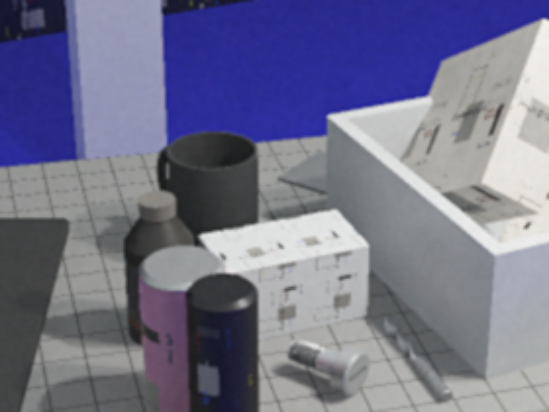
what is distance of the box located at (299, 269) to the camera
Answer in meters.
=> 1.23 m
I want to know how far the bolt located at (334, 365) is from the camera. Answer in meters.
=> 1.16 m
distance from camera to the mug located at (212, 189)? Answer in meters.
=> 1.32 m
closer to camera: point (238, 291) or point (199, 193)?
=> point (238, 291)
What's the as-the-crow-flies distance from the box located at (299, 269) to the bolt located at (334, 365)? Answer in meters.
=> 0.11 m
Need depth of point (226, 181) from the camera. Answer in meters.
=> 1.31 m
Which is further off, point (100, 142) or point (253, 163)?
=> point (100, 142)
Camera-to-point (414, 214) range? Answer in meters.
=> 1.25 m
